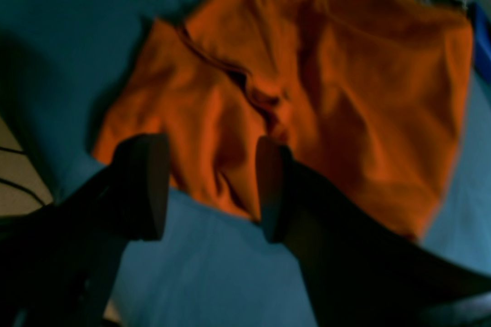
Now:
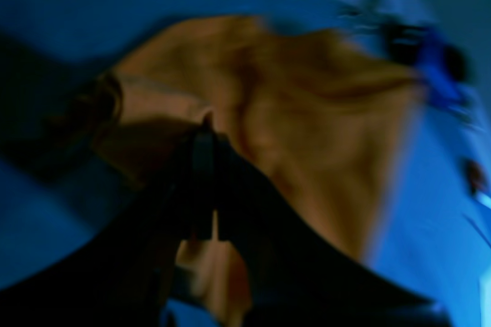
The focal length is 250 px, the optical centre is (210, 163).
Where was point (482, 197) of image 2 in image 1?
out of view
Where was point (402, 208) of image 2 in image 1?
[472, 176]
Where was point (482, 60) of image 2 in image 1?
out of view
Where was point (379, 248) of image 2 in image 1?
[442, 207]
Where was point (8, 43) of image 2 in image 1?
out of view
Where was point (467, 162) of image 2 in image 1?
out of view
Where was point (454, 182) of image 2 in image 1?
out of view
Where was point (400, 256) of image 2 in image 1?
[463, 221]
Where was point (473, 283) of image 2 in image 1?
out of view
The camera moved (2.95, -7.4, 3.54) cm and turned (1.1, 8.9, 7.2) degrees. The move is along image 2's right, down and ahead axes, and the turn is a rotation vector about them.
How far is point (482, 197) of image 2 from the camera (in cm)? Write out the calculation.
Match in image 1: out of view, so can't triangulate
Estimated depth ~ 42.0 cm
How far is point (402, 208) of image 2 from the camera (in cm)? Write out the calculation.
Match in image 1: (472, 176)
Lens distortion: too large to triangulate
Estimated depth ~ 32.4 cm
